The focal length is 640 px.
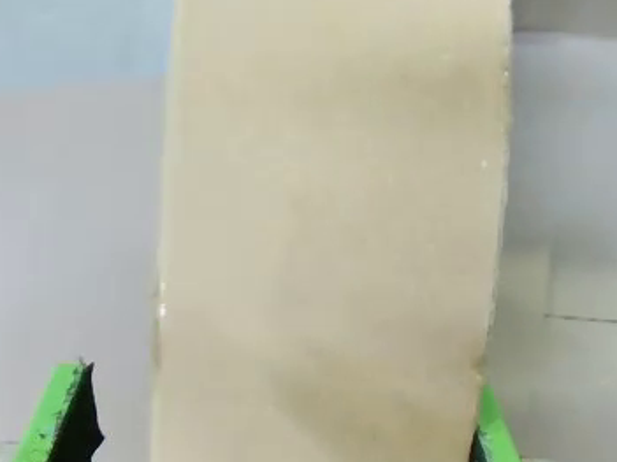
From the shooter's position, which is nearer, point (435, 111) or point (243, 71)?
point (435, 111)

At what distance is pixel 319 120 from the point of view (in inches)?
6.69

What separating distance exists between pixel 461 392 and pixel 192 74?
0.126 metres

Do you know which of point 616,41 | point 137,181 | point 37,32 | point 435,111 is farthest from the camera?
point 37,32

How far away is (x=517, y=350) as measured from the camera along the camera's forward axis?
0.891 feet

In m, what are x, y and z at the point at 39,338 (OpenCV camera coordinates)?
(-0.160, 0.065, 0.355)

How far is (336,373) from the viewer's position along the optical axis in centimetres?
16.6

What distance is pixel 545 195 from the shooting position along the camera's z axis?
0.872ft

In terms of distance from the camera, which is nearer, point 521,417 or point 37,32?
point 521,417

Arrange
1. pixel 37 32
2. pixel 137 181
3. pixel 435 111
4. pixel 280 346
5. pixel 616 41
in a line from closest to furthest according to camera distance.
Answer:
1. pixel 435 111
2. pixel 280 346
3. pixel 616 41
4. pixel 137 181
5. pixel 37 32

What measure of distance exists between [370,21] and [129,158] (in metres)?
0.204

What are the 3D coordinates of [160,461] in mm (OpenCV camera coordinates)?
(-50, 81, 210)

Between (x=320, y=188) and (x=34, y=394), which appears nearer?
(x=320, y=188)

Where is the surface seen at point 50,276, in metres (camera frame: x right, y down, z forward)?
(-0.150, 0.027, 0.350)

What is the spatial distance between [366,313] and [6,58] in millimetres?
1495

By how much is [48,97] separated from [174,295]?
0.203 m

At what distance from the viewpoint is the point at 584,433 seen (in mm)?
262

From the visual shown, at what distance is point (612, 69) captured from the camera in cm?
25.4

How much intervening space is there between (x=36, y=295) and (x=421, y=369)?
0.280m

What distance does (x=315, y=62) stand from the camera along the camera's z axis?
0.558 ft

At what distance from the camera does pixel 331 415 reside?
16.6 centimetres

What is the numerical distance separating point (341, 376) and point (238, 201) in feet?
0.198

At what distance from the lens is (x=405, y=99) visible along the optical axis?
0.507 ft
